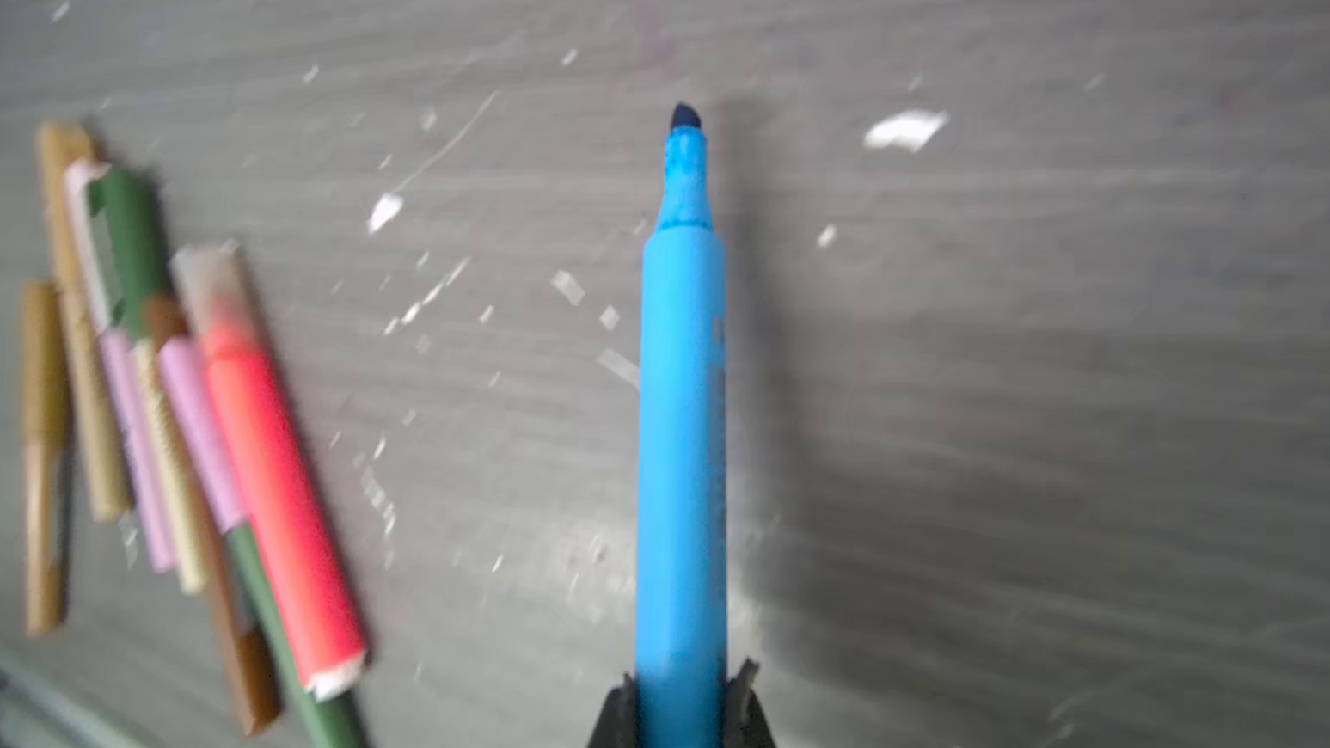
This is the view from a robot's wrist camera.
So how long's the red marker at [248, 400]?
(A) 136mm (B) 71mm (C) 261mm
A
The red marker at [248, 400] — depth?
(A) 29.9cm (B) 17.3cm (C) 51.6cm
B
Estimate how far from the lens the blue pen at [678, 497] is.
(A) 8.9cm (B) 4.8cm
A
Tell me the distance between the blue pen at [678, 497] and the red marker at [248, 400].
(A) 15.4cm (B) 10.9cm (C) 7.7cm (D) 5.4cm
A
